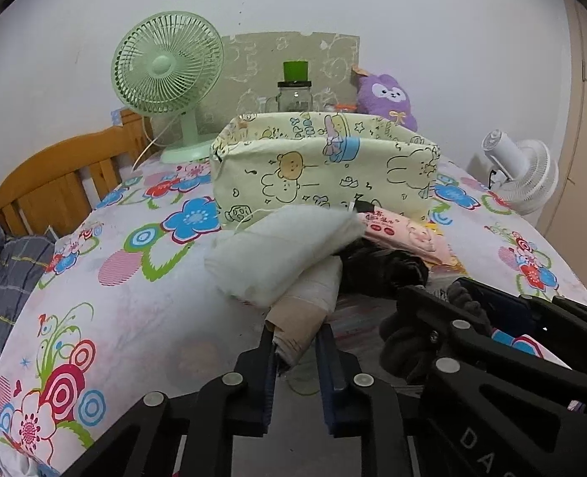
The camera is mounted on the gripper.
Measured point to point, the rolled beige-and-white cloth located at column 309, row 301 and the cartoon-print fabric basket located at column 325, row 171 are 0.116 meters apart.
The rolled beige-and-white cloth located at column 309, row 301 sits 0.118 meters from the camera.
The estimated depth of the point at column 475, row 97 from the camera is 0.594 meters.
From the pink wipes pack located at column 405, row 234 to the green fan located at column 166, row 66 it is 0.443 meters.
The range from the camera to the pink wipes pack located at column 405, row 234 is 0.185 meters.
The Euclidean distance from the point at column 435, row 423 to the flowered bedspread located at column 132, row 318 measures 0.207 meters.
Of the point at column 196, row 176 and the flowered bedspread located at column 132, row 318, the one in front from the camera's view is the flowered bedspread located at column 132, row 318.
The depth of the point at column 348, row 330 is 0.155 meters.
